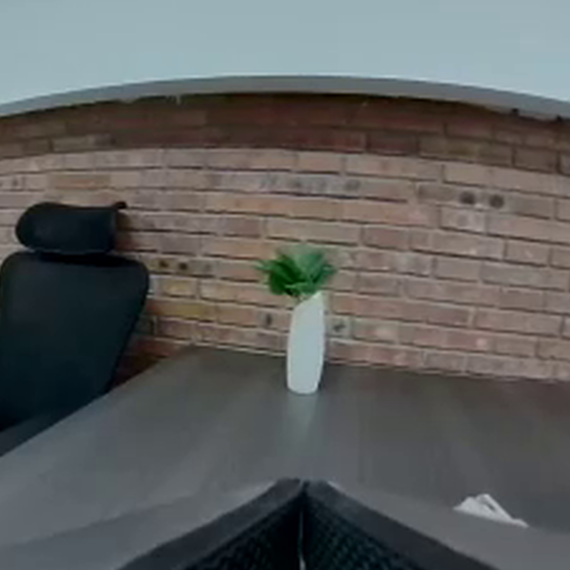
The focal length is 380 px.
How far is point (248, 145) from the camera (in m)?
0.947
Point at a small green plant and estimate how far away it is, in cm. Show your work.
Pixel: (293, 276)
Edges: (268, 286), (327, 257)
Apparent size = √((327 - 268)² + (286 - 257)²) = 66 px
Physical size ≈ 12.8 cm
Depth = focal length × physical size / apparent size = 380 × 12.8 / 66 = 73.7 cm
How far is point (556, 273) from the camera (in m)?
0.863
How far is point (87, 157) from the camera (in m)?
1.027
